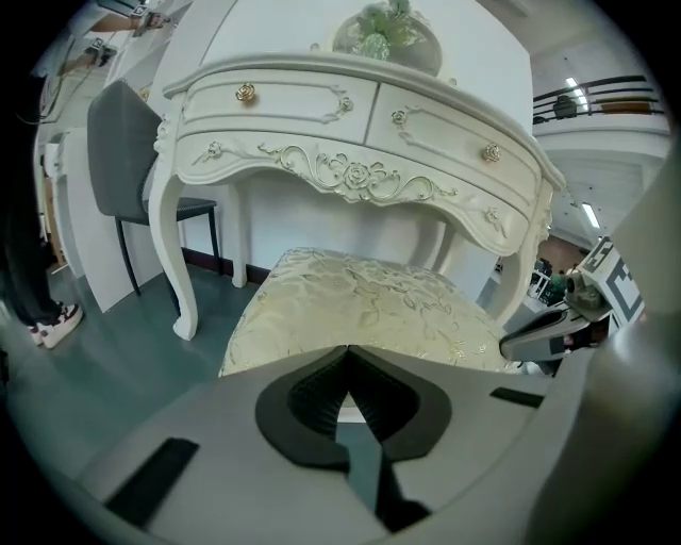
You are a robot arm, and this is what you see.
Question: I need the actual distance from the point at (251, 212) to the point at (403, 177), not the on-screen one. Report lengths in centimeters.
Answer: 68.6 cm

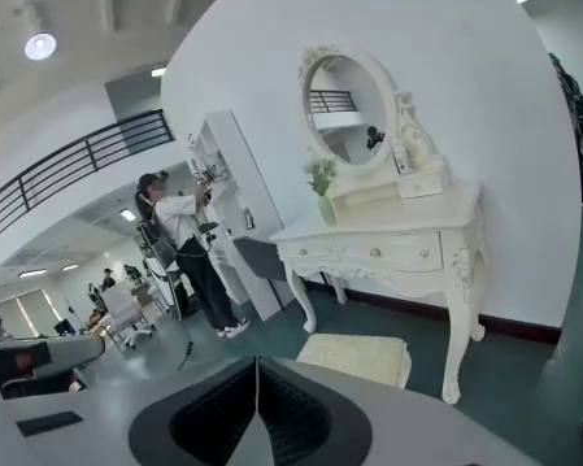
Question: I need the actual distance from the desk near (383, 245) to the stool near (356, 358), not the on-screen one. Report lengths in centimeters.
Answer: 37.1 cm

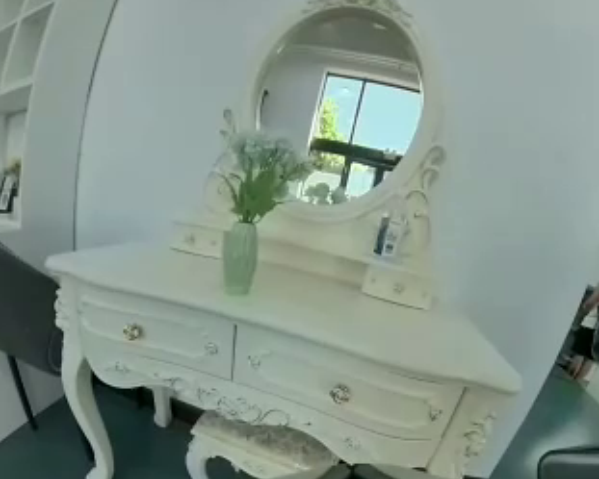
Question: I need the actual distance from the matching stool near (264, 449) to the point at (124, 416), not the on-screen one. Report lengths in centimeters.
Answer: 85.5 cm

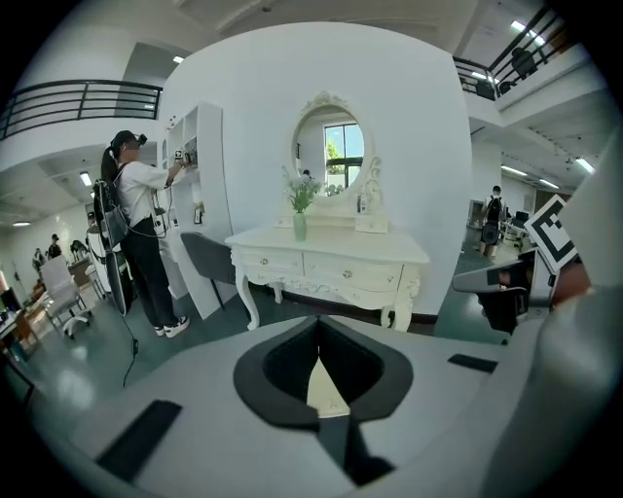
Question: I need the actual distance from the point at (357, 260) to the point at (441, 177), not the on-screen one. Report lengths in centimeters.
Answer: 74.9 cm

